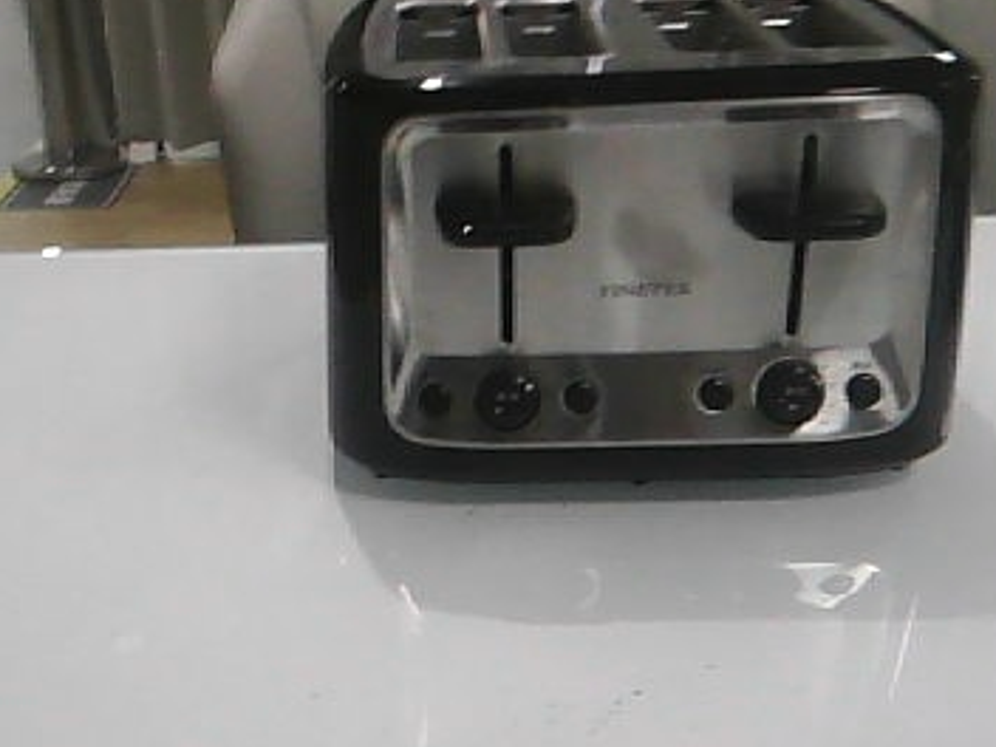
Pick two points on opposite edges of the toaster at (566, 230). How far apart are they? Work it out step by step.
Physical size ≈ 24.8 cm
Opposite edges: (329, 230), (966, 230)
Apparent size = 966 - 329 = 637 px
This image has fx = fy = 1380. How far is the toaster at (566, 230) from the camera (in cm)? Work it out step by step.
Distance = focal length · physical size / apparent size = 1380 · 24.8 / 637 = 53.7 cm
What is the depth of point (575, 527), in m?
0.576
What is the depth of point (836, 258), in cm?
55.0
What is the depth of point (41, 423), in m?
0.681
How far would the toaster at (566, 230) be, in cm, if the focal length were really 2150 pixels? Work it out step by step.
Distance = focal length · physical size / apparent size = 2150 · 24.8 / 637 = 83.7 cm
